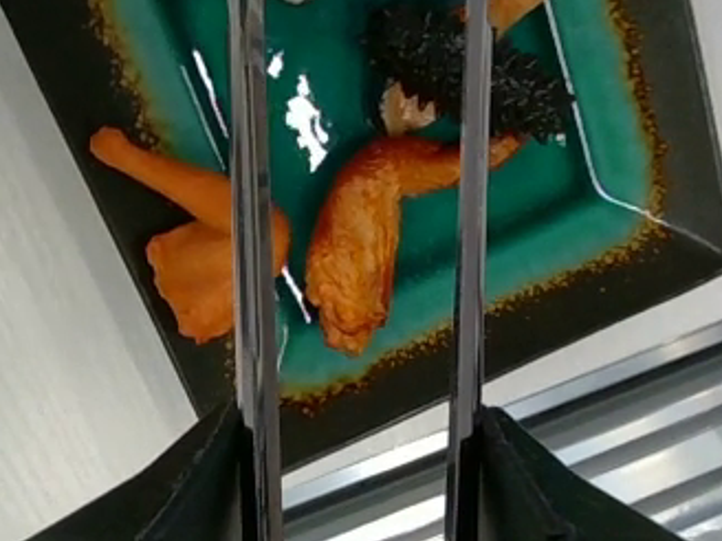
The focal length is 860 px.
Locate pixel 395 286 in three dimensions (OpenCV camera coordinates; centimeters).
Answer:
(1.2, 0.6, 30.4)

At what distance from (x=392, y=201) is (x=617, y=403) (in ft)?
0.481

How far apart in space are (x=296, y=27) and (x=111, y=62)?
0.059 metres

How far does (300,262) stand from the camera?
0.291m

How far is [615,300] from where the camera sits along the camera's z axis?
31.5 cm

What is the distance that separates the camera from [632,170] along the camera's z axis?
1.021 ft

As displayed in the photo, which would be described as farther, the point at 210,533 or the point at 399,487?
the point at 399,487

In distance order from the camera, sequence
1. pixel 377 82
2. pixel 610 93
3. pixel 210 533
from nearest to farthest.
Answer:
1. pixel 210 533
2. pixel 377 82
3. pixel 610 93

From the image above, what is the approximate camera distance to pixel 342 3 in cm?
28.0

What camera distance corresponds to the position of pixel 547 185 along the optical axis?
1.016ft

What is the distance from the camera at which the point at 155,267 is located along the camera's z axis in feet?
0.866

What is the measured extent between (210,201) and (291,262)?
39 mm

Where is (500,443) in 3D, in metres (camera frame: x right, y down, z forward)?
(0.021, 0.026, 0.126)

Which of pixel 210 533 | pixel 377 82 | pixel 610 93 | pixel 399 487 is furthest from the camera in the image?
pixel 399 487

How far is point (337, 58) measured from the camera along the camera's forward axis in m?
0.284

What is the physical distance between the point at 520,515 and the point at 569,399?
0.250m

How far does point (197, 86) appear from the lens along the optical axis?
276 millimetres

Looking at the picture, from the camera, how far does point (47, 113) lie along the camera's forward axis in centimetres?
27.9

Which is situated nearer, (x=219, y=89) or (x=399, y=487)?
(x=219, y=89)

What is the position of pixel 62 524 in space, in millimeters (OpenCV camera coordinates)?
(-33, 28, 94)

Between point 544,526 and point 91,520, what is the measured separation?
0.050m

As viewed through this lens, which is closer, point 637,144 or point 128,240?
point 128,240

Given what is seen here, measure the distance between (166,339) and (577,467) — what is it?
0.597 ft
